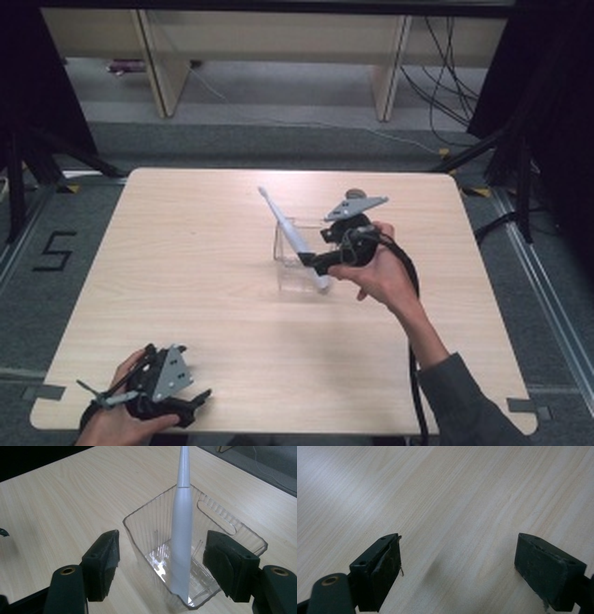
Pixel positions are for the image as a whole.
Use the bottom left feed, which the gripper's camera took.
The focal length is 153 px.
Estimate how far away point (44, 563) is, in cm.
25.1
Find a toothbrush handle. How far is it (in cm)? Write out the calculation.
Location: (181, 533)
Edges: (171, 523), (191, 525)
Span in pixels = sqrt((191 - 171)^2 + (525 - 523)^2) = 20 px
True span: about 2.1 cm
Depth = focal length * true span / span in pixels = 153 * 2.1 / 20 = 16.1 cm
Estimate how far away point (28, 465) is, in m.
0.467
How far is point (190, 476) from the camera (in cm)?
36.3
